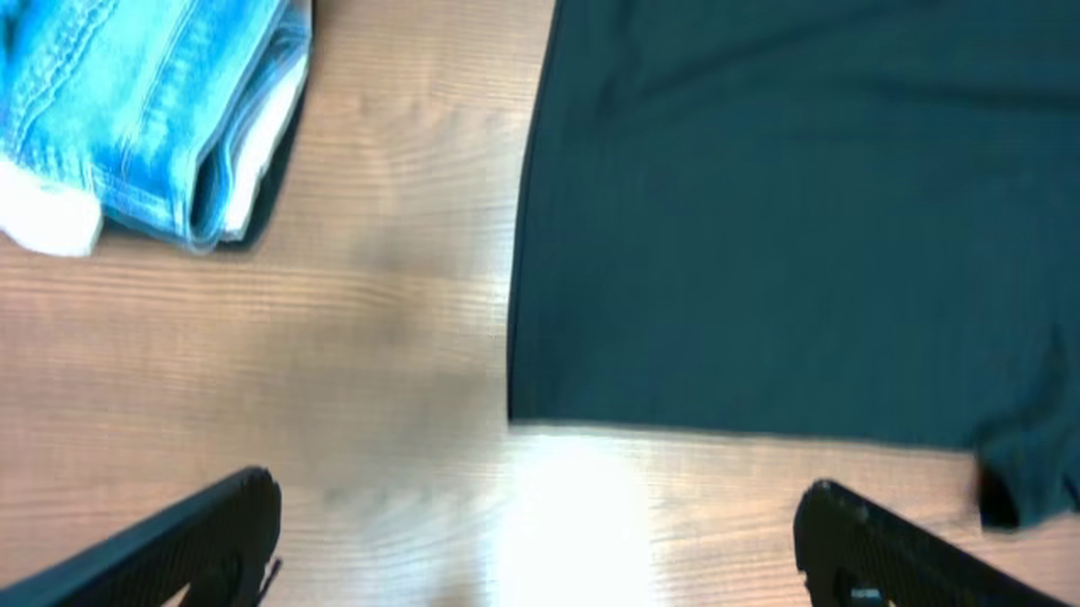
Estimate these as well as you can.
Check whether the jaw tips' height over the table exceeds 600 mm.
nope

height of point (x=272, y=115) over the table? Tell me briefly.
It's 56 mm up.

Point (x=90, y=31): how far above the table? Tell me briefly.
It's 120 mm up.

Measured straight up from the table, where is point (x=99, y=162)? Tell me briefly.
Its height is 114 mm.

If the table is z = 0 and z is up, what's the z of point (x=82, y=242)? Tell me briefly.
It's 43 mm up.

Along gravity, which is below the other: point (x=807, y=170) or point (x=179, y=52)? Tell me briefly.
Point (x=807, y=170) is lower.

